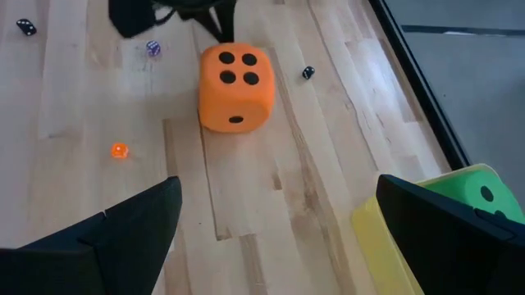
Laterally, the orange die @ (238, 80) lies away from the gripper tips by 3 cm left.
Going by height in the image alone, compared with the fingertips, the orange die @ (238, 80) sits higher.
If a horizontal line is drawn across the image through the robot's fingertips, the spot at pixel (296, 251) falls below it.
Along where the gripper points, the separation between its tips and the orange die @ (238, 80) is 17 cm.
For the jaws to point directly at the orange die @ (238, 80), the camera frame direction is up.
